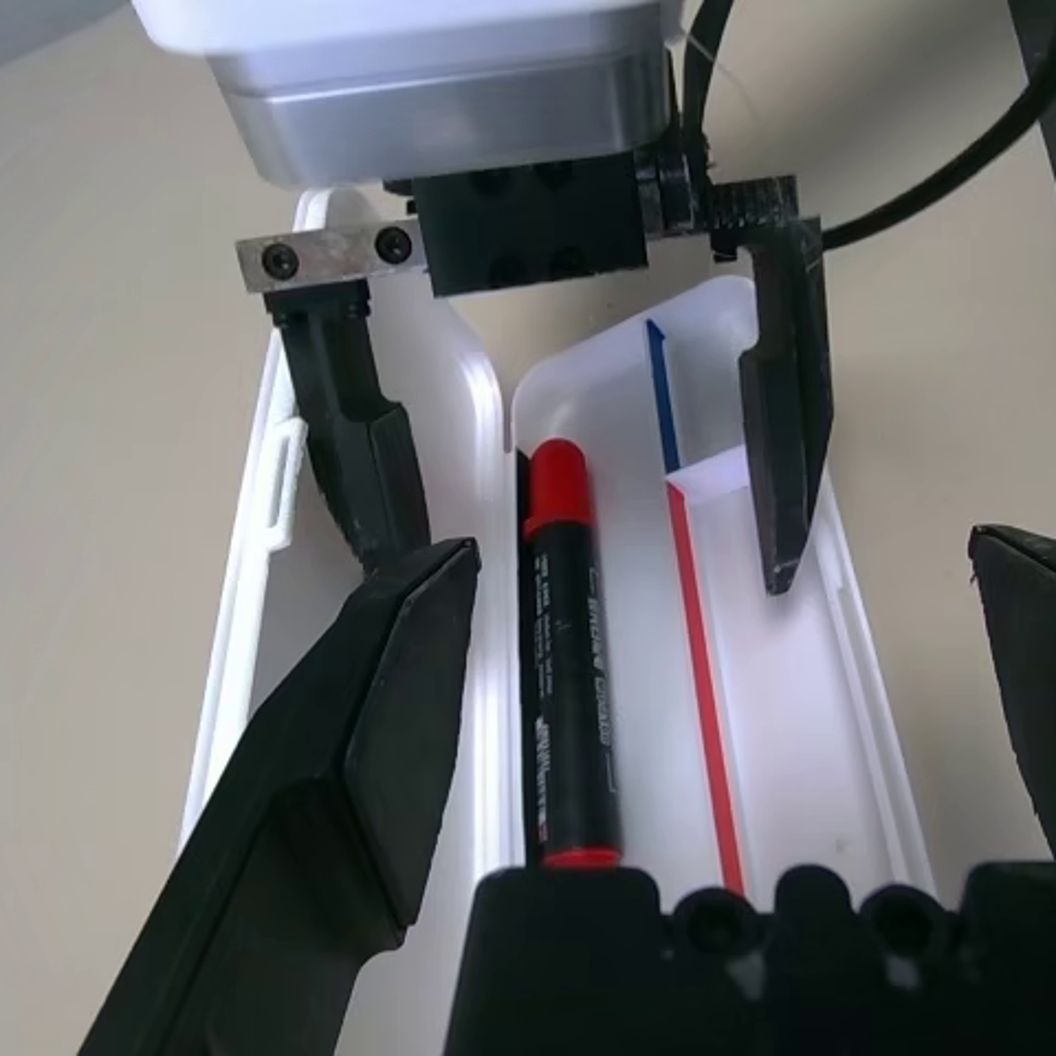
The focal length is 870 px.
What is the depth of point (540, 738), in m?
0.21
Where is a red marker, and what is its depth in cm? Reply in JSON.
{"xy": [579, 819], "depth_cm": 19.7}
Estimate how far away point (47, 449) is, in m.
0.38
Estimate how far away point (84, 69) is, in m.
0.63
